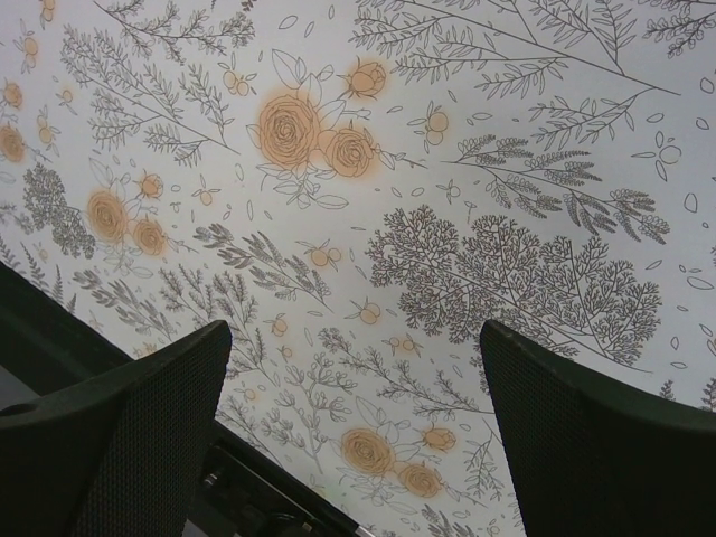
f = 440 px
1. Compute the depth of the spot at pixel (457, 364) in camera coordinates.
0.263 m.
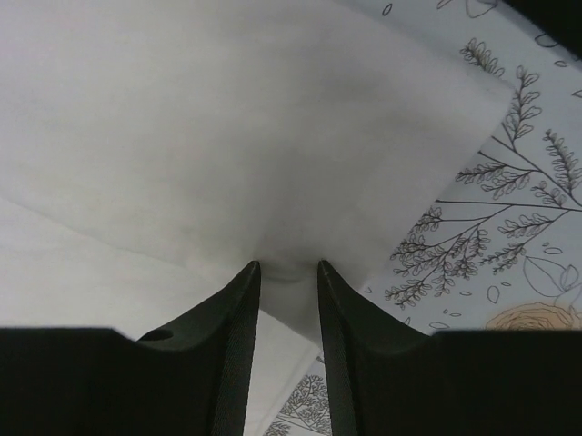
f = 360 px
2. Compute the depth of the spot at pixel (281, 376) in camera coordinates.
0.196 m.
